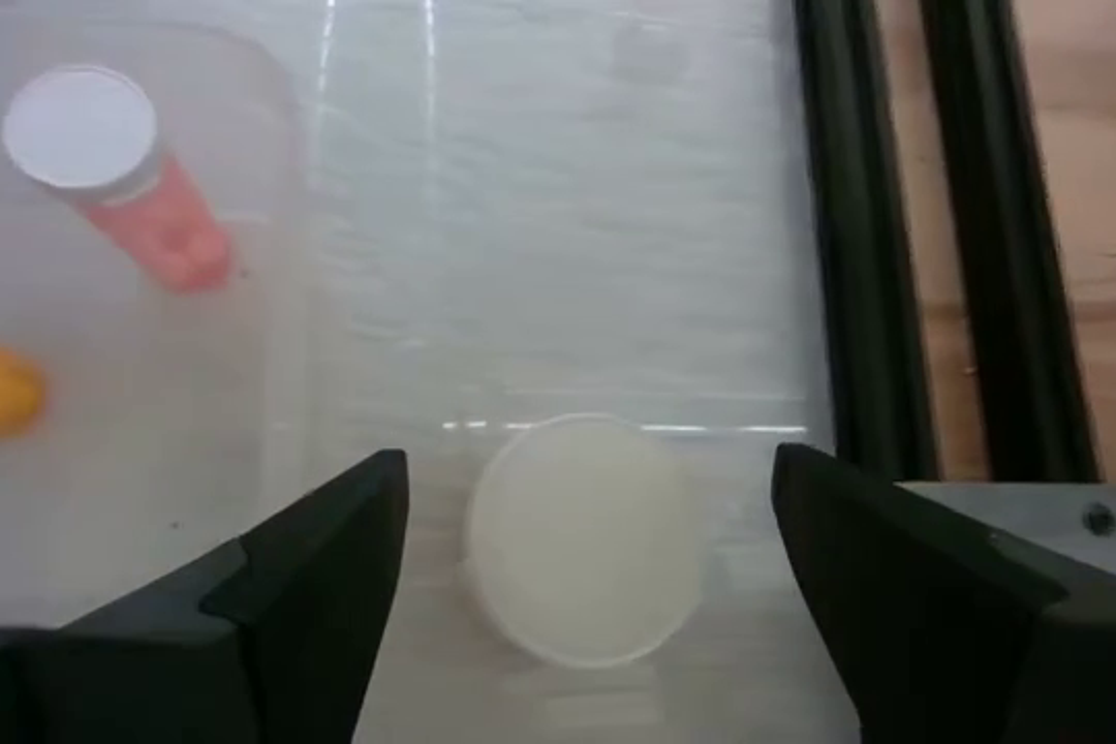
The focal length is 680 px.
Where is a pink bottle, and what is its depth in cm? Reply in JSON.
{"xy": [83, 145], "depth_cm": 12.9}
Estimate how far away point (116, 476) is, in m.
0.175
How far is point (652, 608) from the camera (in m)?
0.123
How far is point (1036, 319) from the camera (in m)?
0.204
